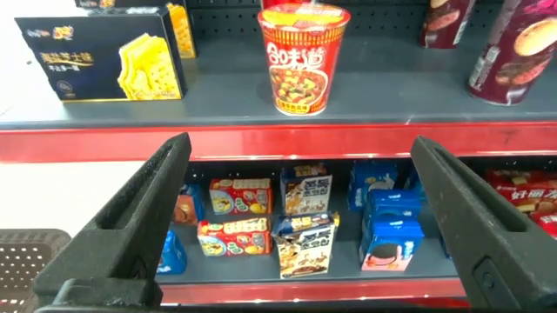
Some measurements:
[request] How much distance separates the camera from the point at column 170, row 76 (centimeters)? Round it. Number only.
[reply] 33
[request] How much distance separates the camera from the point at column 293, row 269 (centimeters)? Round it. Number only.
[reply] 54
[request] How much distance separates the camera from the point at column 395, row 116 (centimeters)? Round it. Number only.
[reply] 31
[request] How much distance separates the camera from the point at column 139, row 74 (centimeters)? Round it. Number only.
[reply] 32
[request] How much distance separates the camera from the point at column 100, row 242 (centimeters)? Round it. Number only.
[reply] 7
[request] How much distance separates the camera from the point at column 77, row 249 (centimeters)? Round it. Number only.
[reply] 7
